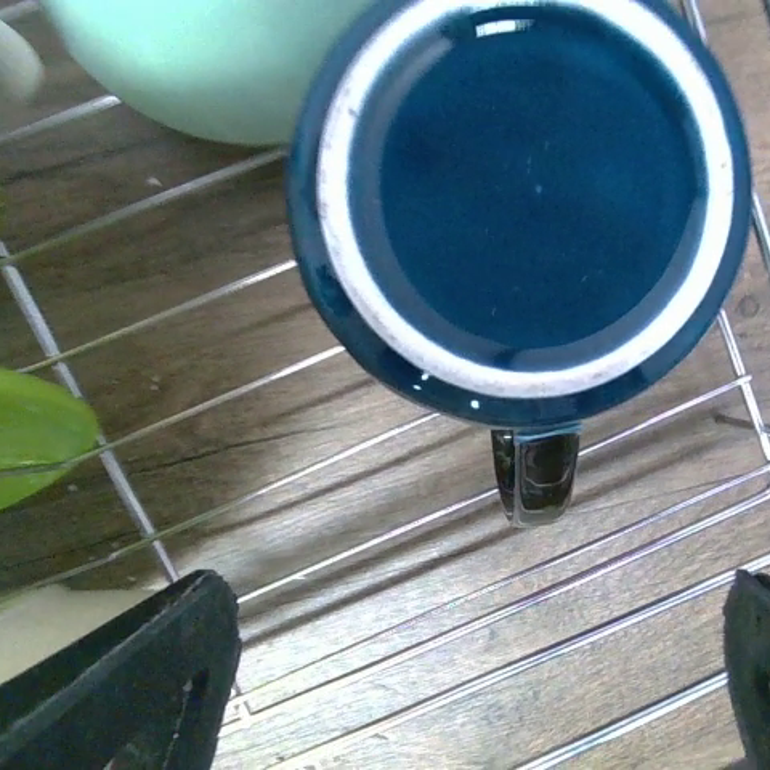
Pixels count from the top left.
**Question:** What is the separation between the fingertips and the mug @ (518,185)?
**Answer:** 7.0 centimeters

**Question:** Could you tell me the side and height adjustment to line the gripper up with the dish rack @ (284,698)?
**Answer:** 7.2 centimeters to the left; 13.2 centimeters down

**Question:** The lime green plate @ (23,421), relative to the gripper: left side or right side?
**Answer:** left

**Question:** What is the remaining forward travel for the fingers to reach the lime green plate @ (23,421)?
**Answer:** 5.8 centimeters

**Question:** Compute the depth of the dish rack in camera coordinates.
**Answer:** 23.1 centimeters

